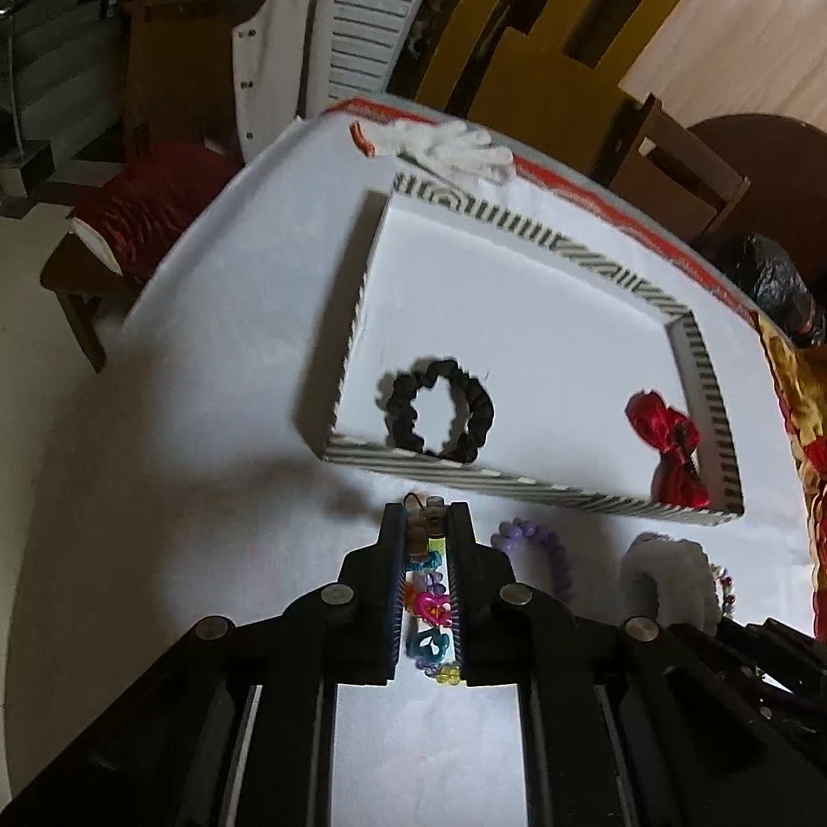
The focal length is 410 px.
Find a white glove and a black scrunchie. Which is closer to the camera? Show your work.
White glove: pixel (455, 151), depth: about 38.5 cm
Black scrunchie: pixel (400, 406), depth: about 21.9 cm
Compare the depths: 21.9 < 38.5
Closer to the camera: black scrunchie
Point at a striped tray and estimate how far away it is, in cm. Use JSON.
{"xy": [718, 463], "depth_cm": 29.6}
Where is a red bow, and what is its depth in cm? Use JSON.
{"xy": [659, 424], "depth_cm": 29.3}
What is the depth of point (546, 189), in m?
0.44
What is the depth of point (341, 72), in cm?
73.3
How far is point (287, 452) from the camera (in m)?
0.20
